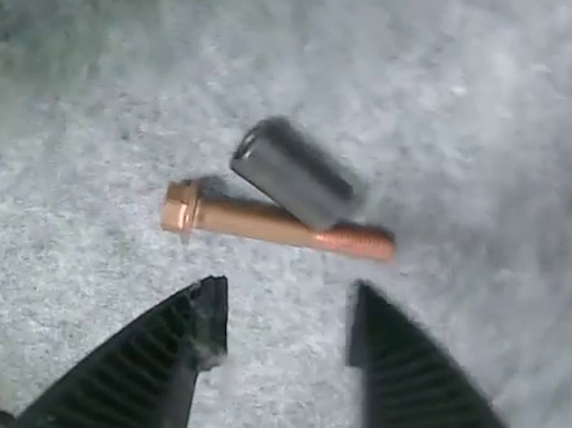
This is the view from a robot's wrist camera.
How much more remote from the camera is the spot at pixel (140, 251) than the grey carpet located at (44, 20)?
Answer:
37 millimeters farther.
The spot at pixel (312, 101) is how far from the spot at pixel (140, 251)?
Answer:
It comes to 79 millimeters.
Is the spot at pixel (71, 215) more distant from the camera than 330 millimeters?
Answer:
No
What's the depth of the spot at pixel (416, 211) in this frame?
Answer:
That's 188 millimeters.
Let me check the distance from the grey carpet located at (44, 20) to the spot at pixel (218, 261).
Answer:
The distance is about 92 millimeters.
Where along the depth axis is the spot at pixel (218, 261), counting from the camera?
Answer:
That's 201 millimeters.
